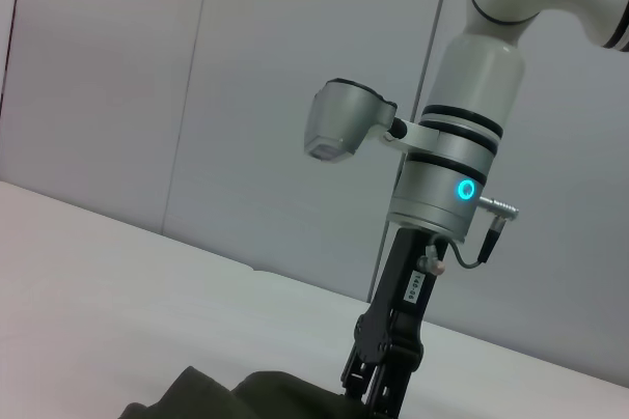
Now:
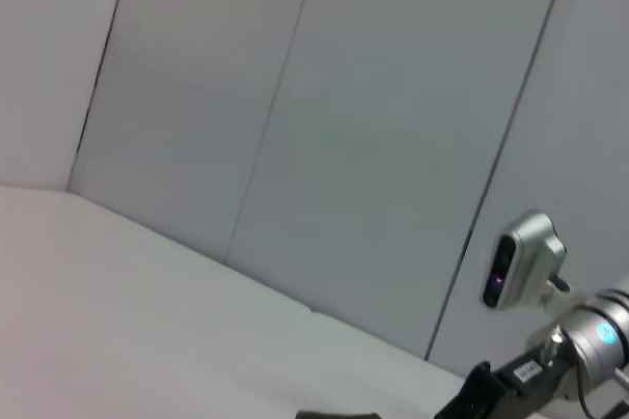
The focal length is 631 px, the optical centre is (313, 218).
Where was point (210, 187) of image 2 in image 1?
[137, 158]
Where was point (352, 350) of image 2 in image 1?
[294, 301]
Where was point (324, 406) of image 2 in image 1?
[264, 355]
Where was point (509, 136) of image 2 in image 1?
[425, 75]
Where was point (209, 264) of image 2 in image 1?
[145, 236]
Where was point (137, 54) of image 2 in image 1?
[45, 28]
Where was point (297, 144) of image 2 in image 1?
[220, 105]
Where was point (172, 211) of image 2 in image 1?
[102, 186]
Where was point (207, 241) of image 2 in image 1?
[141, 213]
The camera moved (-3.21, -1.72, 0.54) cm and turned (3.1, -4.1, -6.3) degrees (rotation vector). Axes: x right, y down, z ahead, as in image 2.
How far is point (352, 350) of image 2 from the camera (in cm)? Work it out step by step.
Same point in image 1: (294, 301)
Lens distortion: small
With the camera's turn undone = (294, 301) rotated by (-3.1, 4.1, 6.3) degrees = (328, 336)
Parallax in x = 328 − 352 = -24 px
Pixels from centre = 328 − 313 = 15 px
Depth = (focal length × move right − pixels from centre × move ahead) ÷ parallax = (631 × (-3.21) − 15 × 0.54) ÷ (-24) = (-2025.51 − 8.1) ÷ (-24) = -2033.61 ÷ (-24) = 84.7 cm
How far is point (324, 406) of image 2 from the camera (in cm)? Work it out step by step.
Same point in image 1: (264, 355)
Lens distortion: small
With the camera's turn undone = (264, 355) rotated by (-3.1, 4.1, 6.3) degrees = (292, 387)
Parallax in x = 292 − 324 = -32 px
Pixels from centre = 292 − 313 = -21 px
Depth = (focal length × move right − pixels from centre × move ahead) ÷ parallax = (631 × (-3.21) − (-21) × 0.54) ÷ (-32) = (-2025.51 − (-11.34)) ÷ (-32) = -2014.17 ÷ (-32) = 62.9 cm
